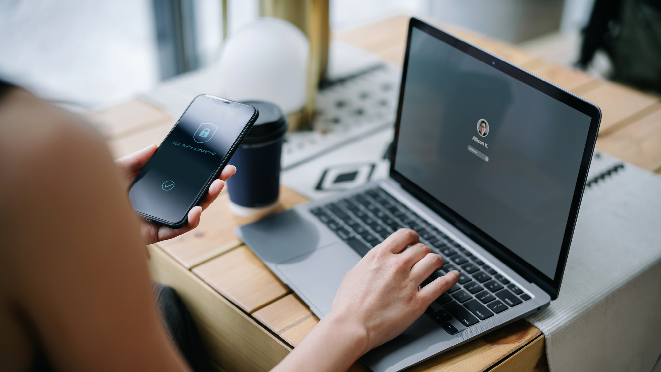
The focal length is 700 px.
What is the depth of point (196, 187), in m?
0.701
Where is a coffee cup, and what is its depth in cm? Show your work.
Position in the image: (258, 164)
Opposite edges: (248, 216), (272, 103)
Apparent span = √((272 − 248)² + (216 − 103)²) = 116 px
True span ≈ 12.6 cm
Depth = focal length × true span / apparent span = 700 × 12.6 / 116 = 76.0 cm
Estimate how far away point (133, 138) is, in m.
0.951
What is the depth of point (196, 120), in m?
0.746
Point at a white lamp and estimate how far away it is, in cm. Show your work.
Position in the image: (266, 64)
Opposite edges: (223, 47), (306, 81)
Apparent span = √((306 − 223)² + (81 − 47)²) = 90 px
True span ≈ 11.6 cm
Depth = focal length × true span / apparent span = 700 × 11.6 / 90 = 90.2 cm
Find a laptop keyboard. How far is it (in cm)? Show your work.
Position in the image: (395, 215)
Opposite edges: (336, 201), (506, 308)
Apparent span = √((506 − 336)² + (308 − 201)²) = 201 px
True span ≈ 20.9 cm
Depth = focal length × true span / apparent span = 700 × 20.9 / 201 = 72.8 cm
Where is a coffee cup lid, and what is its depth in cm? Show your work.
Position in the image: (266, 123)
Opposite edges: (259, 143), (273, 104)
Apparent span = √((273 − 259)² + (143 − 104)²) = 41 px
True span ≈ 4.5 cm
Depth = focal length × true span / apparent span = 700 × 4.5 / 41 = 76.8 cm
